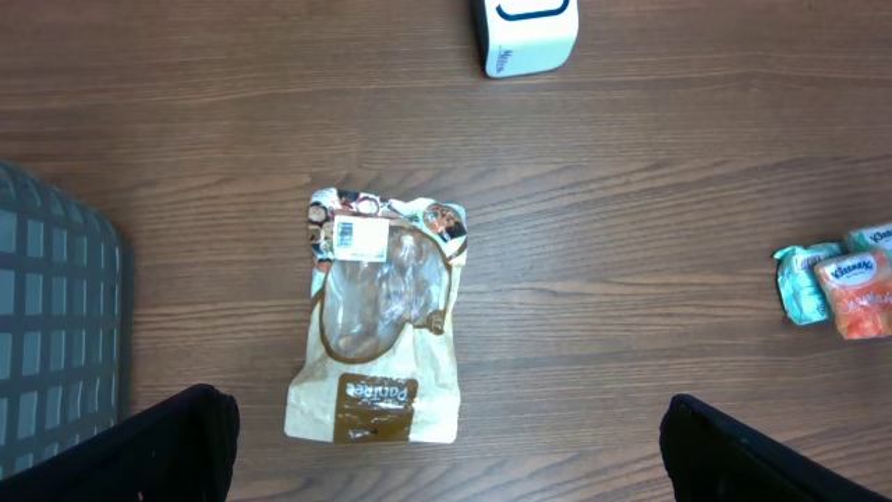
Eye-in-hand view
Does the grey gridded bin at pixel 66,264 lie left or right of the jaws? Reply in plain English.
With the gripper as reference, the grey gridded bin at pixel 66,264 sits to the left.

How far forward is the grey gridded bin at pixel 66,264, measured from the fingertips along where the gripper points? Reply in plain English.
The grey gridded bin at pixel 66,264 lies ahead of the gripper tips, along the gripper axis, by 20.8 cm.

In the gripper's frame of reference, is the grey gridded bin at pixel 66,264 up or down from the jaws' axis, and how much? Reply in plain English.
The up/down move of the end effector in its own frame that lines it up with the grey gridded bin at pixel 66,264 is 7.4 cm down.

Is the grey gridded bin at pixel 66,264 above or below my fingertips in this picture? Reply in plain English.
In the picture, the grey gridded bin at pixel 66,264 is above the fingertips.

